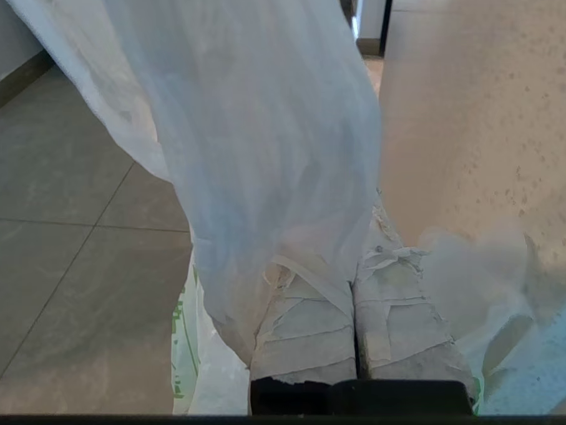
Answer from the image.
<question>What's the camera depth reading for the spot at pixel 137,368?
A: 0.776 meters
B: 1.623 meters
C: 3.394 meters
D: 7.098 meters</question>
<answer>A</answer>
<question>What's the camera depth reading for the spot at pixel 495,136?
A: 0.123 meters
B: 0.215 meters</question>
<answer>B</answer>
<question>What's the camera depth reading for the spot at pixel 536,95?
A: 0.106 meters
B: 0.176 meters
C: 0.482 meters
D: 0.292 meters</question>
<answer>B</answer>
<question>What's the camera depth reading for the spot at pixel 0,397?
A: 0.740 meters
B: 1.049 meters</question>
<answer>A</answer>
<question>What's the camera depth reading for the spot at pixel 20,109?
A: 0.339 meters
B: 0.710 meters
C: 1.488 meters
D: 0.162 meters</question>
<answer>C</answer>
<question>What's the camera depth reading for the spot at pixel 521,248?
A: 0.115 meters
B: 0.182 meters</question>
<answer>B</answer>
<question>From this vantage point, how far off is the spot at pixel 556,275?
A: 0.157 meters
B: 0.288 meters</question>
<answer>A</answer>
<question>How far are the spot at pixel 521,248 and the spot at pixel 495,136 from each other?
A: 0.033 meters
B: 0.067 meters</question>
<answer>B</answer>
